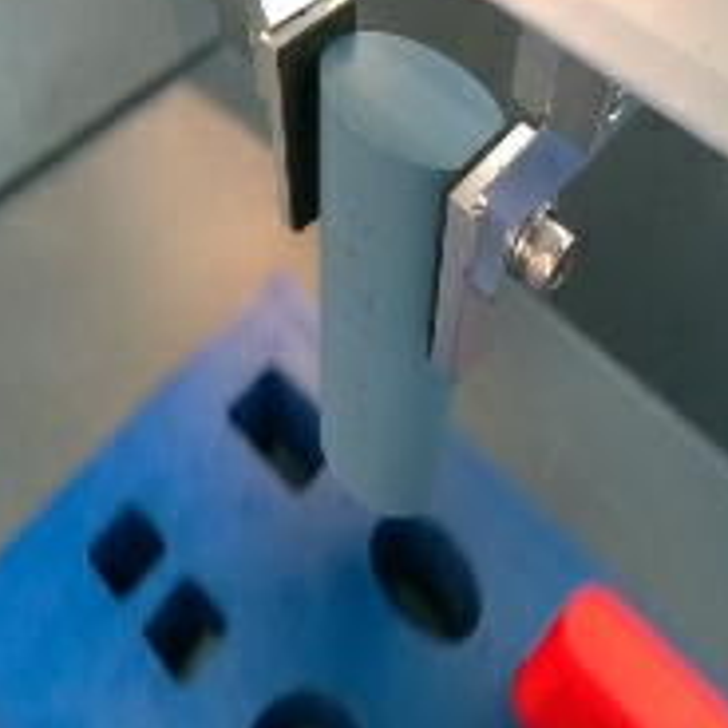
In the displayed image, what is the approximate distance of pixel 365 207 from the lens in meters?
0.133

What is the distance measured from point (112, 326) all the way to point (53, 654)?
0.155 metres

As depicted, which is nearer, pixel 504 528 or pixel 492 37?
pixel 504 528

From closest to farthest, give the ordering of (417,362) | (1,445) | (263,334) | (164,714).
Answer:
(417,362) → (164,714) → (263,334) → (1,445)

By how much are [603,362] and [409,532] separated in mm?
153

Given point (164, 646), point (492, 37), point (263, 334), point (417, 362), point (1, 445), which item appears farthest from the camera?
point (492, 37)

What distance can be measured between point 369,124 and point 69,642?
0.552 ft

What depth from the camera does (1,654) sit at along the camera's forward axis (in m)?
0.203

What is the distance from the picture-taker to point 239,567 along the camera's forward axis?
8.73 inches

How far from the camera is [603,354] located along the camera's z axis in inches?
13.25

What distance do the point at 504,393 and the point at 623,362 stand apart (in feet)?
0.221

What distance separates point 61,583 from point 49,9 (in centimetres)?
29.1

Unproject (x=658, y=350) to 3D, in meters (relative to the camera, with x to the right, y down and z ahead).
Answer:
(0.151, -0.005, 0.317)

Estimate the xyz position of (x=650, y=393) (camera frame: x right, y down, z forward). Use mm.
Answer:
(152, 12, 327)

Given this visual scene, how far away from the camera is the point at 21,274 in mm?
340

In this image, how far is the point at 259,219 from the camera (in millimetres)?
369

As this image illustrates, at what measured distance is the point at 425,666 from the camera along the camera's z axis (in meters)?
0.210

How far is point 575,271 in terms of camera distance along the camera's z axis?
0.333m

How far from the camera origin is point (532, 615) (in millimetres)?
221

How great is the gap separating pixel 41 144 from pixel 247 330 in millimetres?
202

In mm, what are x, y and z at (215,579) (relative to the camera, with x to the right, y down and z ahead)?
(-53, 58, 219)

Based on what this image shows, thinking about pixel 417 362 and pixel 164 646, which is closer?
pixel 417 362

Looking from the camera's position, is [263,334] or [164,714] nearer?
[164,714]
